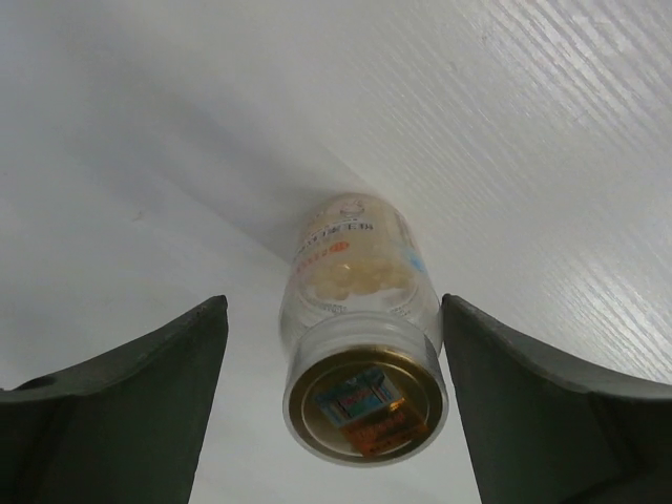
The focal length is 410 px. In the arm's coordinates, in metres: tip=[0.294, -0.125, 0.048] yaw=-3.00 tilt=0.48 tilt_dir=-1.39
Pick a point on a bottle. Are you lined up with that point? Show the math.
Bottle: at (364, 403)
Where the gripper would land: (334, 303)
Offset right in the picture ~ 0.009 m
Offset up in the picture ~ 0.007 m, ignoring height (the point only appears below the landing spot because of the viewpoint)
Picture right, in the arm's axes = (cos(yaw), sin(yaw)) = (cos(-3.00), sin(-3.00)) = (-0.990, -0.141)
Picture up, in the arm's axes = (-sin(yaw), cos(yaw)) = (0.141, -0.990)
Move = offset right * picture right + offset up * picture up = 0.009 * (-0.990, -0.141) + 0.007 * (0.141, -0.990) = (-0.008, -0.008) m
Target = tip + move = (0.294, -0.125) + (-0.008, -0.008) = (0.286, -0.133) m
Length of the move = sqrt((-0.008)**2 + (-0.008)**2) = 0.011 m
Lined up (within 0.02 m)? 0.011 < 0.02, so yes
